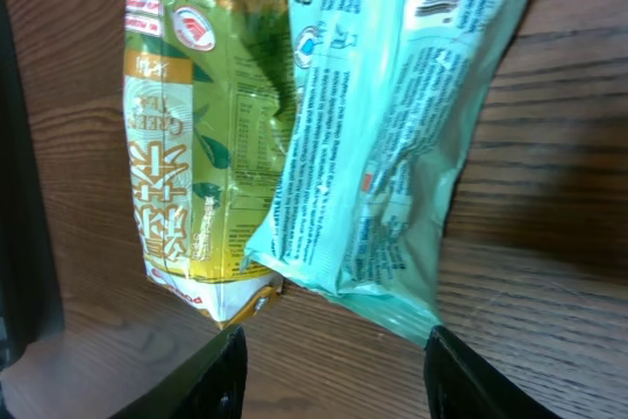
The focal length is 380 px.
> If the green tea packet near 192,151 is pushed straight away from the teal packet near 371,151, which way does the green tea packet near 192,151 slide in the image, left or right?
Left
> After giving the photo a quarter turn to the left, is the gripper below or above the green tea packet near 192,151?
Above
